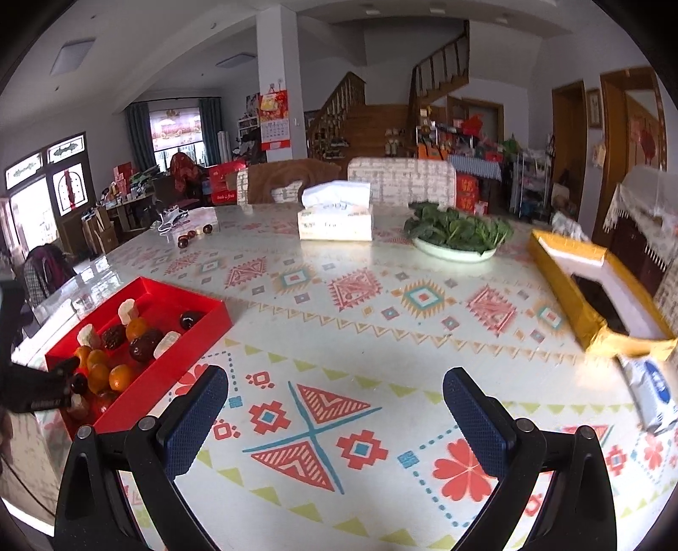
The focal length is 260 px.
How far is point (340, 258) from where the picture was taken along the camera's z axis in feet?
1.389

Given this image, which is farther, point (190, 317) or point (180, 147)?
point (180, 147)

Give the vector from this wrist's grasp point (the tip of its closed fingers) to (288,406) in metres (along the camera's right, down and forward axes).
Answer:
(-0.039, 0.058, 0.071)

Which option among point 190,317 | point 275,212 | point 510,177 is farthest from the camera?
point 510,177

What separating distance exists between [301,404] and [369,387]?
0.194ft

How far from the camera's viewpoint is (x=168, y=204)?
2953 millimetres

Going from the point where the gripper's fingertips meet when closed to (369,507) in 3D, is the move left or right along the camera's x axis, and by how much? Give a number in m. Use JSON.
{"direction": "right", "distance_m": 0.021}

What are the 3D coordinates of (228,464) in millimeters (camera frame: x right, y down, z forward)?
(-80, 129, 153)

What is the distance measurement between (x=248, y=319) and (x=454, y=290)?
269 mm

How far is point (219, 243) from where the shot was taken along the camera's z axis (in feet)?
1.782

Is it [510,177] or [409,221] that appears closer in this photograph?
[409,221]

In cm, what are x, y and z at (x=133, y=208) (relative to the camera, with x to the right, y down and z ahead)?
(-323.5, -135.5, 310.0)

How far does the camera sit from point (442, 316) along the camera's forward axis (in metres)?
0.284

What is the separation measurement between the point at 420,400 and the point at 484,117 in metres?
5.106

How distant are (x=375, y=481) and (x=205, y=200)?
398.3cm

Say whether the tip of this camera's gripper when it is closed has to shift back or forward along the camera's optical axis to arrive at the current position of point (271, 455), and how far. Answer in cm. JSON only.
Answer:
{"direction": "forward", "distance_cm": 3.2}

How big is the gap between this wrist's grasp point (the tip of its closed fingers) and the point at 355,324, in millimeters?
157

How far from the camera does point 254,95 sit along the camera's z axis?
5.058 metres

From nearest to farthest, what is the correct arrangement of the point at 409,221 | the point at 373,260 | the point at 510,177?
the point at 373,260
the point at 409,221
the point at 510,177

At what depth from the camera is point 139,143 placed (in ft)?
12.149

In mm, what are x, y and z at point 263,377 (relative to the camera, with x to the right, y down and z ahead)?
(-66, 79, 229)

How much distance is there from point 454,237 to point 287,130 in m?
2.573

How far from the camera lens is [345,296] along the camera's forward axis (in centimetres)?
33.1

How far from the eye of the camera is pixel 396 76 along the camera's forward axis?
3.545m

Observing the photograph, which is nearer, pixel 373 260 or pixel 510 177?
pixel 373 260

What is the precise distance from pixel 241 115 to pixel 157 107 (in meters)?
2.373

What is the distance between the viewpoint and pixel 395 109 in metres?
3.541
